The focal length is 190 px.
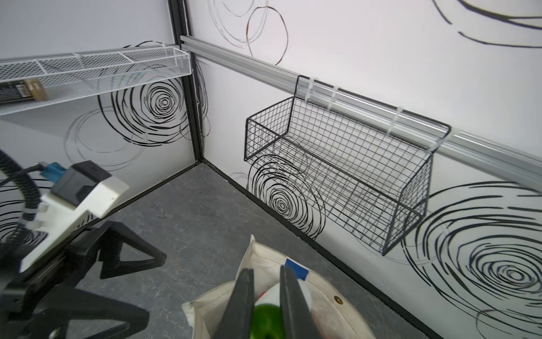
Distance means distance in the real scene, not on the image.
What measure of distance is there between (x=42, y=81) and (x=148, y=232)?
39.6 cm

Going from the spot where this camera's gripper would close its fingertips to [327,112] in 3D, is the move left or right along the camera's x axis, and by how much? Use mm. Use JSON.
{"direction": "right", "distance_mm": 124}

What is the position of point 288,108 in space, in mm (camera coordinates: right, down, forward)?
(52, -126, 425)

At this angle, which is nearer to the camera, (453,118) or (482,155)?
(482,155)

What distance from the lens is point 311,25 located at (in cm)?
36.1

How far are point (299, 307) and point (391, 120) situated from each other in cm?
33.9

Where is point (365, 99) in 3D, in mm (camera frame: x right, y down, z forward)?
(173, -111, 325)

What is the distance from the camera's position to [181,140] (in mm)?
759

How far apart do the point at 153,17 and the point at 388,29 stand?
0.57 m

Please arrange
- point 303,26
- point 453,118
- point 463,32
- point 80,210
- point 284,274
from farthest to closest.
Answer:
point 303,26 → point 453,118 → point 463,32 → point 80,210 → point 284,274

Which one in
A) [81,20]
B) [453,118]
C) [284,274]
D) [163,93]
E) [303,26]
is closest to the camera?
[284,274]

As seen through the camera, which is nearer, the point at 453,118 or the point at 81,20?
the point at 453,118

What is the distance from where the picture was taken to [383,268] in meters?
0.51

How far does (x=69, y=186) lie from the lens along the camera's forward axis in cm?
16.8

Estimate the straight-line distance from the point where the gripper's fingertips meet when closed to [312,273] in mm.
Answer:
237

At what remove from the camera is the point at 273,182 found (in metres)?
0.65

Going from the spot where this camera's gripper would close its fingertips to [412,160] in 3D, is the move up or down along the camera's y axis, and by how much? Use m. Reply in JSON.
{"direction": "up", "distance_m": 0.065}

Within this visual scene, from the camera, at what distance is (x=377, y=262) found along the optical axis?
511 mm

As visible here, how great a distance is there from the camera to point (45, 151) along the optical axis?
0.47 m

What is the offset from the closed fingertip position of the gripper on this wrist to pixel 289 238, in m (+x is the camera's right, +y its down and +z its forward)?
(0.075, 0.155, 0.503)

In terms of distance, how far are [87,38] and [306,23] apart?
49.7cm

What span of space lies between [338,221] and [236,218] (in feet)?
1.04

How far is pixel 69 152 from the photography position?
1.654 feet

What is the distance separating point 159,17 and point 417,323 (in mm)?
1016

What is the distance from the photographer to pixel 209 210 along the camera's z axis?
2.099 ft

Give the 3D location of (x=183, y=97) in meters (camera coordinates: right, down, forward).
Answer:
(-0.296, -0.242, 0.684)

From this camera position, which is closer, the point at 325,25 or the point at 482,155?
the point at 482,155
